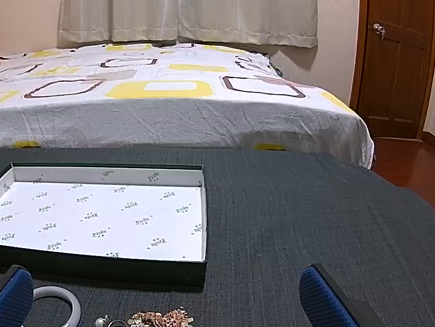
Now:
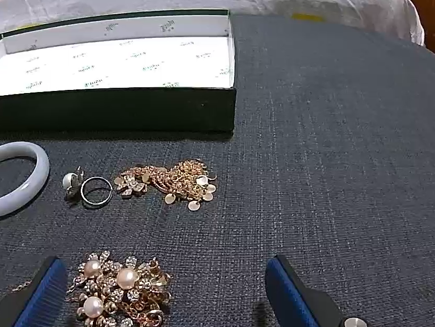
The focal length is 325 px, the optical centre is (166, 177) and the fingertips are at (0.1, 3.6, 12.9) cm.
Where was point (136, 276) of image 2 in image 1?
out of view
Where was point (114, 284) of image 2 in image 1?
out of view
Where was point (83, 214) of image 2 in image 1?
out of view
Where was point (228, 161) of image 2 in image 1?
[201, 308]
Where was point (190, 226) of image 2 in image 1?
out of view
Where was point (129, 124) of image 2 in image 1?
[133, 279]
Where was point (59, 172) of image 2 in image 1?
[87, 312]
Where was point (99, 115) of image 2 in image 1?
[112, 272]
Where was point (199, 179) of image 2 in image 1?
[183, 322]
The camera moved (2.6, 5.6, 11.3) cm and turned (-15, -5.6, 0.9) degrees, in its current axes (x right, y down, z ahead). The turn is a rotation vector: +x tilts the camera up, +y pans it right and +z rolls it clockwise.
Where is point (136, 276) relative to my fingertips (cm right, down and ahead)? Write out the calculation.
Match in image 1: out of view, so can't triangulate
Estimated depth ≈ 13.4 cm
Right of the camera = (x - centre x) × depth / focal length = (136 - 166) × 13.4 / 325 = -1.2 cm
Down from the camera = (y - centre y) × depth / focal length = (276 - 177) × 13.4 / 325 = 4.1 cm
Offset = (right, down, depth) - fingertips = (-1.2, 4.1, 13.4) - (0.1, 3.6, 12.9) = (-1.3, 0.5, 0.5) cm
Between the fingers? yes
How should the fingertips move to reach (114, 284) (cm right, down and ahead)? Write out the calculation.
Match in image 1: out of view, so can't triangulate
Estimated depth ≈ 13.6 cm
Right of the camera ≈ -2.3 cm
Down from the camera ≈ 4.7 cm
Offset = (right, down, depth) - fingertips = (-2.3, 4.7, 13.6) - (0.1, 3.6, 12.9) = (-2.4, 1.1, 0.7) cm
Between the fingers? maybe
